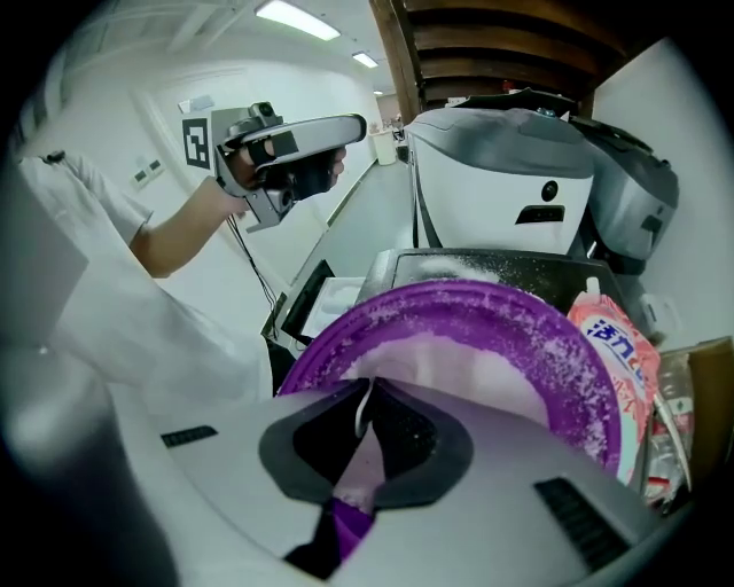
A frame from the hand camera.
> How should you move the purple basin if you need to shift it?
Keep it level to avoid spilling powder.
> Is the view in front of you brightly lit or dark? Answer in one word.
Bright
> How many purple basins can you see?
There is one purple basin.
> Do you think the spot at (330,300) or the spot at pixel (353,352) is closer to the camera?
The spot at pixel (353,352).
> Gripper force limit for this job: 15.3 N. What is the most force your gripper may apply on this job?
15.3 N
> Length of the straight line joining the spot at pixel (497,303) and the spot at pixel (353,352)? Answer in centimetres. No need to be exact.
Roughly 10 cm.
